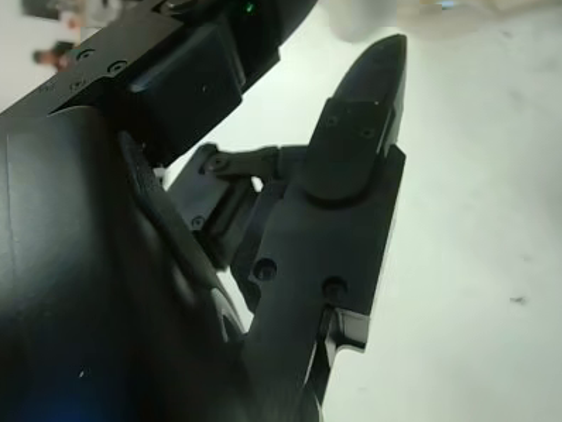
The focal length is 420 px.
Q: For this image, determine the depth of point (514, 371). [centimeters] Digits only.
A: 19.2
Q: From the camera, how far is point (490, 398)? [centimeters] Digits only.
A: 20.1
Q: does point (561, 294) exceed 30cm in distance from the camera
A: no
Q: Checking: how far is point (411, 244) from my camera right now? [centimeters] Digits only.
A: 24.3
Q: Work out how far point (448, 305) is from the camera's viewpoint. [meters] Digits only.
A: 0.222
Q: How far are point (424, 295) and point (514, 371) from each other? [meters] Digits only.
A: 0.056
